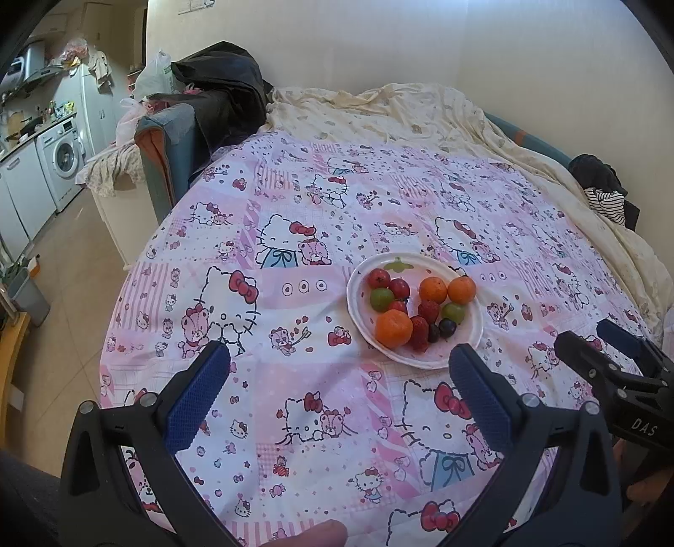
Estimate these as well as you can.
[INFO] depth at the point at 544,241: 49.7 cm
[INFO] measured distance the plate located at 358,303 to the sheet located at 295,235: 15.5 cm
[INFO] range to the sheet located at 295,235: 40.7 cm
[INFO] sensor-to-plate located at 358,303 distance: 33.2 cm
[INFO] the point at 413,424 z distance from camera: 22.7 cm
